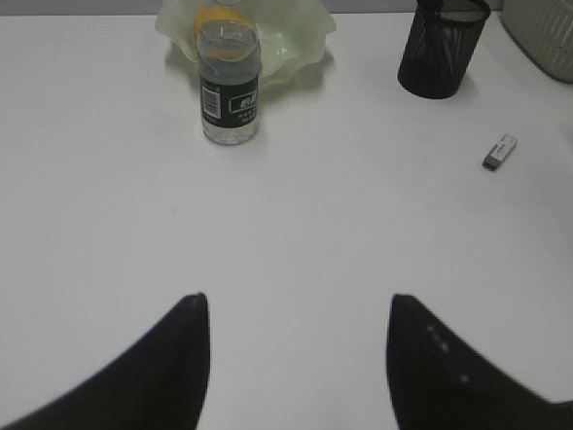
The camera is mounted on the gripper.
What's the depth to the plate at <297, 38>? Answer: 63 centimetres
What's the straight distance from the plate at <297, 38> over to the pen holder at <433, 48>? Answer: 18 centimetres
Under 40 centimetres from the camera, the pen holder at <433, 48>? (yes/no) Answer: no
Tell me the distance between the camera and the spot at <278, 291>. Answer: 39 centimetres
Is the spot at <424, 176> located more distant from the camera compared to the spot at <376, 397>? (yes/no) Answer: yes
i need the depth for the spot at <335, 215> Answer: 45 centimetres
